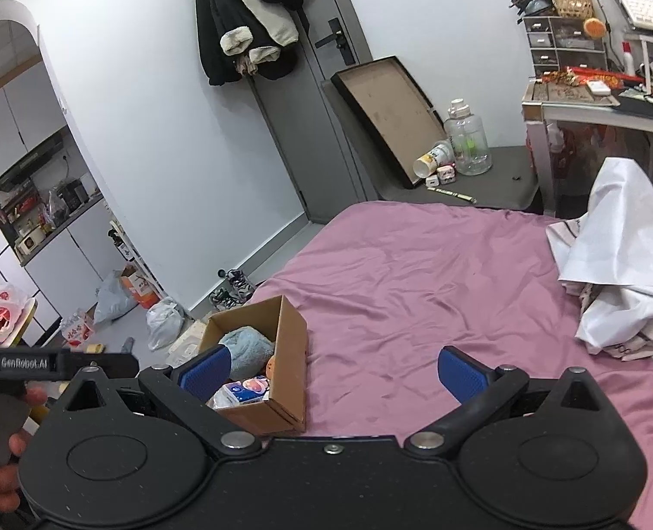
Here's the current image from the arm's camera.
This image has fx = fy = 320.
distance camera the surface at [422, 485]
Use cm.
4.3 centimetres

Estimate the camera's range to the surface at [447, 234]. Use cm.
59.8 centimetres

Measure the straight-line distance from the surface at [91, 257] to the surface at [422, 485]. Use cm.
266.0 centimetres

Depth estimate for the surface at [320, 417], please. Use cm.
39.7 centimetres

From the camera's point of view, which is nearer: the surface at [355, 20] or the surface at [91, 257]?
the surface at [355, 20]

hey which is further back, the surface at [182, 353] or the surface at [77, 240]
the surface at [77, 240]

